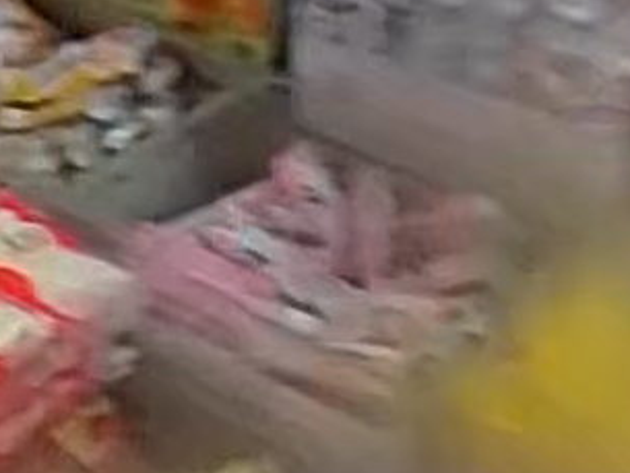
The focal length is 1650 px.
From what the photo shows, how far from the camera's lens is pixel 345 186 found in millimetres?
1224

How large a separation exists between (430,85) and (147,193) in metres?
0.21

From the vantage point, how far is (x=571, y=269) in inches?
41.39

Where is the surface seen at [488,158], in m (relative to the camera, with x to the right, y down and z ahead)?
(0.120, -0.055, 1.171)

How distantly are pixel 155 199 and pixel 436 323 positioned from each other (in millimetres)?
245

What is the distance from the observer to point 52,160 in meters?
1.18

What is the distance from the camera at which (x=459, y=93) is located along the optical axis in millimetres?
1161

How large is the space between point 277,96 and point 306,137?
0.04 metres

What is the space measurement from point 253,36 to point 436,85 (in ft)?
0.51

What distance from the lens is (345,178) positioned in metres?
1.23

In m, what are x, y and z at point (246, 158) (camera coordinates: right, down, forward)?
(-0.049, -0.056, 1.182)

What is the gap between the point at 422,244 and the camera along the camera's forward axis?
1.15 meters

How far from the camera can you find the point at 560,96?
43.96 inches

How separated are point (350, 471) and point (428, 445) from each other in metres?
0.05

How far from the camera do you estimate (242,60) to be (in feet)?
4.09

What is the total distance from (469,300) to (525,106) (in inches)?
6.28

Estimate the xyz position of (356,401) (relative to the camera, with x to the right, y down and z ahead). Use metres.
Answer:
(0.025, 0.101, 1.021)

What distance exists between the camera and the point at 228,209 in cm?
113.1
